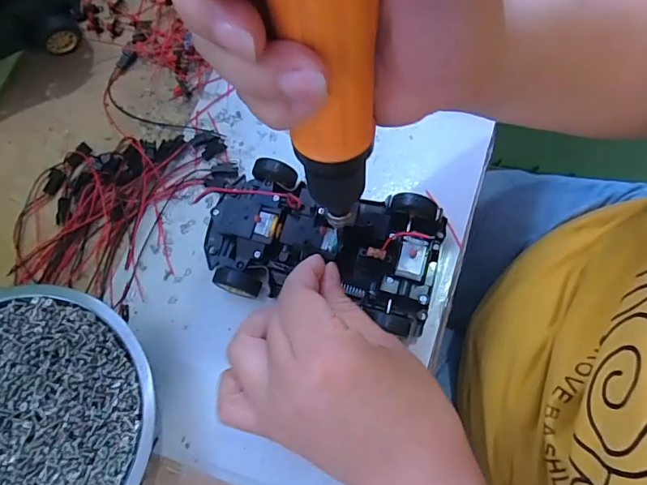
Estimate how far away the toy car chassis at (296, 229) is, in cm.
28.8
